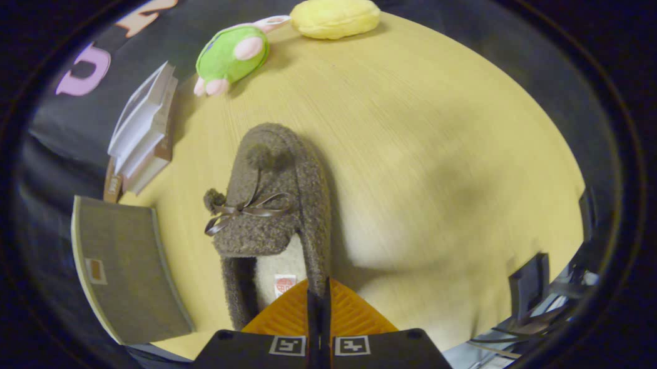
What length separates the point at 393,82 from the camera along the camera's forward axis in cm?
23.1

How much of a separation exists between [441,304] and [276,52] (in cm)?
52.5

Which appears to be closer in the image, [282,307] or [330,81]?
[282,307]

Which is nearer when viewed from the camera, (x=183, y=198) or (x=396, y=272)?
(x=396, y=272)

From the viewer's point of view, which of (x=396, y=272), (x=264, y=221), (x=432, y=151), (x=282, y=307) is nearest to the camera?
(x=282, y=307)

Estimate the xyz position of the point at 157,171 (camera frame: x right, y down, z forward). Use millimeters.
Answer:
(-337, -40, 302)

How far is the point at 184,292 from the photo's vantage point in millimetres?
216

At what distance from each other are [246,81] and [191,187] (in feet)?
0.786

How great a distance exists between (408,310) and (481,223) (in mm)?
121

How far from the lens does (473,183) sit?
172 millimetres

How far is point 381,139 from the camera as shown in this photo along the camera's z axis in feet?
0.695

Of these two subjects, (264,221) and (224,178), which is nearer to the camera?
(264,221)

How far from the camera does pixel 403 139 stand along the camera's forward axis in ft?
0.674

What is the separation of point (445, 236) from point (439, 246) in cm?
1.2

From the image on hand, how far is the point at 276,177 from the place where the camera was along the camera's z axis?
16.5cm

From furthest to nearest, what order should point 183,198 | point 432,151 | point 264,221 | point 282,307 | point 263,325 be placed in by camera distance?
point 183,198, point 432,151, point 264,221, point 282,307, point 263,325

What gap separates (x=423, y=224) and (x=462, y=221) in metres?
0.041

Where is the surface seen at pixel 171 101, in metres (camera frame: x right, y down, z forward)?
(-0.341, -0.226, 0.318)

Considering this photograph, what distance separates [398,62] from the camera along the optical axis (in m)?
0.241

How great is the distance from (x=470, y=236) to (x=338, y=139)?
0.181m

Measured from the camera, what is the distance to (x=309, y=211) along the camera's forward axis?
0.148m

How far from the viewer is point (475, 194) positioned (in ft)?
0.553

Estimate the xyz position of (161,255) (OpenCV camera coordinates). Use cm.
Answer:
(-29.0, 13.1, 24.5)
